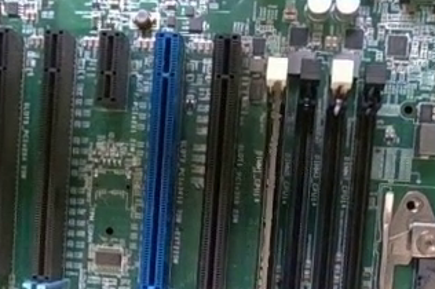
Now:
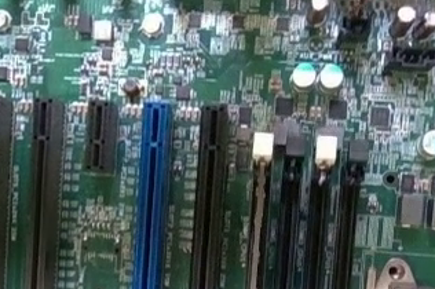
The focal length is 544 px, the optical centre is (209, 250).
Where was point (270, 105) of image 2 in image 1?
[284, 35]
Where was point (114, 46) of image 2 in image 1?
out of view
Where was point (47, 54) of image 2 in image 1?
out of view
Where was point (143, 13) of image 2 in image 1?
out of view
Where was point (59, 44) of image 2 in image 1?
out of view
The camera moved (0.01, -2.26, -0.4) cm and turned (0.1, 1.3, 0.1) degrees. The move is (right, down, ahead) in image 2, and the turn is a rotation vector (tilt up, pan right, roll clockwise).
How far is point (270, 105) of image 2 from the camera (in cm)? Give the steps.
In image 1: (284, 35)
Lens distortion: small
With the camera's turn undone = (284, 35) rotated by (-0.1, -1.3, -0.1) degrees = (271, 37)
Shift in y = 37 − 105 = -68 px
Pixels from centre = 37 − 250 = -213 px
Depth = (focal length × move down − pixels from centre × move ahead) ÷ shift = (544 × (-2.26) − (-213) × (-0.4)) ÷ (-68) = (-1229.44 − 85.2) ÷ (-68) = -1314.64 ÷ (-68) = 19.3 cm
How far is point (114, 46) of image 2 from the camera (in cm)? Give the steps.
In image 1: out of view, so can't triangulate
Estimated depth ≈ 19.8 cm
